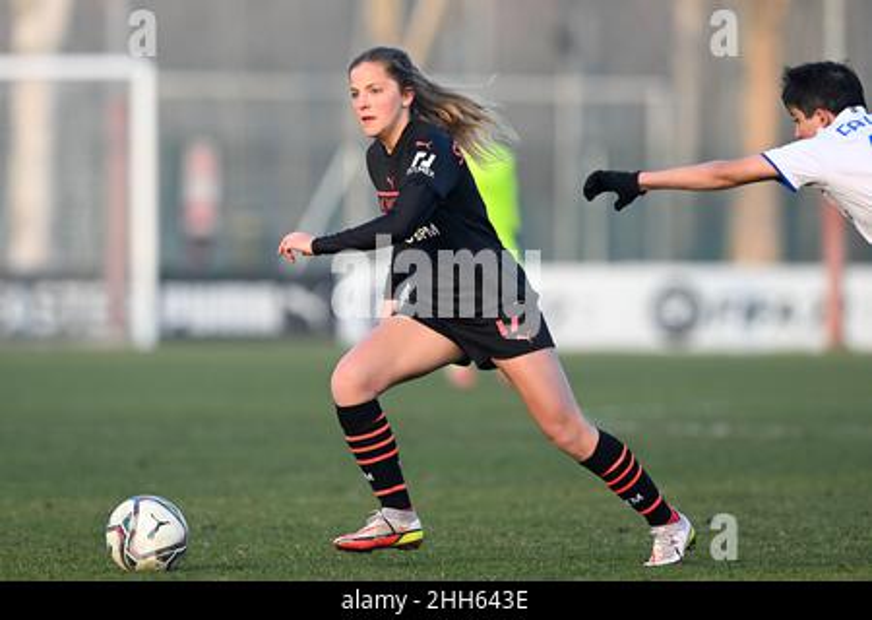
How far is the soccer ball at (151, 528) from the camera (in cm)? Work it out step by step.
Endpoints: (104, 534), (188, 534)
Physical span: about 32.3 cm
Span in pixels = 188 - 104 = 84 px
Focal length: about 3740 px
Depth = focal length * physical span / span in pixels = 3740 * 32.3 / 84 = 1438.1 cm
